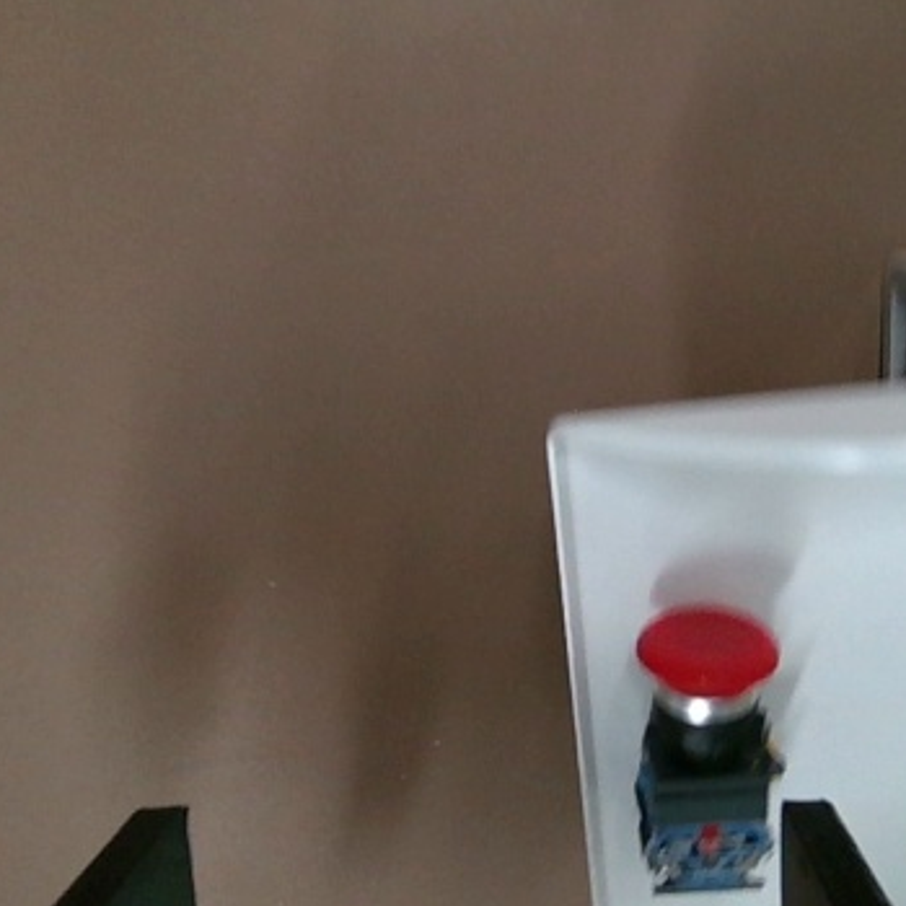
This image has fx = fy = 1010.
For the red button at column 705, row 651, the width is 3.4 cm.
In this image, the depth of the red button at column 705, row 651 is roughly 24.1 cm.
